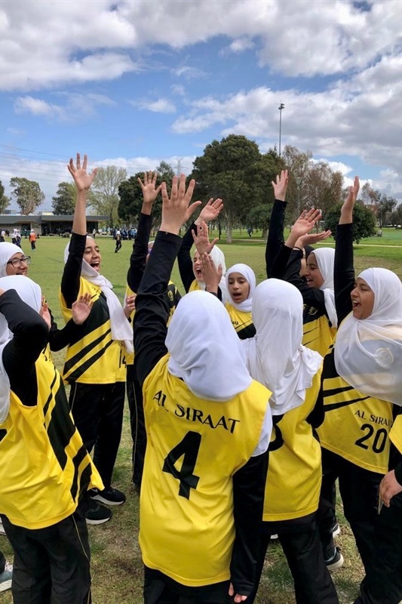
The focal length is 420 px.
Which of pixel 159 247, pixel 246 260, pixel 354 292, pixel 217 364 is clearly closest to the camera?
pixel 217 364

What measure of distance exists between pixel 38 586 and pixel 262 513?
1171 millimetres

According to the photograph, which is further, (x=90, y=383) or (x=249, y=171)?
(x=249, y=171)

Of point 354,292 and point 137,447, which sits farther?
point 137,447

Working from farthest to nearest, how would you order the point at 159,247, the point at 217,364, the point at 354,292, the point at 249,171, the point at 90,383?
the point at 249,171 → the point at 90,383 → the point at 354,292 → the point at 159,247 → the point at 217,364

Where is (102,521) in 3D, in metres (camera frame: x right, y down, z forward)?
(-0.79, 1.75, 3.33)

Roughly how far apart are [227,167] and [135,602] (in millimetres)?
39689

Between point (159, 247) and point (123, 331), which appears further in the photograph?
point (123, 331)

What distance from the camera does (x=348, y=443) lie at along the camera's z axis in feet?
8.05

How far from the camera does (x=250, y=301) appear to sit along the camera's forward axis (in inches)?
153

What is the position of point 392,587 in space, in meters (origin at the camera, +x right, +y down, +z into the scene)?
(0.94, 1.40, 2.04)

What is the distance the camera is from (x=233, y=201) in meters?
39.0

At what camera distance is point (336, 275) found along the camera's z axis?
2.76 m

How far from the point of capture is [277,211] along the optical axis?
371 cm

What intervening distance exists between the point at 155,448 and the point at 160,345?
46cm

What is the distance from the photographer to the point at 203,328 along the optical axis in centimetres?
151

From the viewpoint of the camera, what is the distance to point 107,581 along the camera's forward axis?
2.73 m

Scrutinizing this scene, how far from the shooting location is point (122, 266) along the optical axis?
2088 cm

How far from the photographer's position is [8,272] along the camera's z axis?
3.28 m

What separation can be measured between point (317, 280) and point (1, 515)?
273 centimetres

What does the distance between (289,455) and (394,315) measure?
1.03m

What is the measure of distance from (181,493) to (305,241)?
244 cm

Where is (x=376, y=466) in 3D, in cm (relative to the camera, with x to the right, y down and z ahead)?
(100, 94, 236)
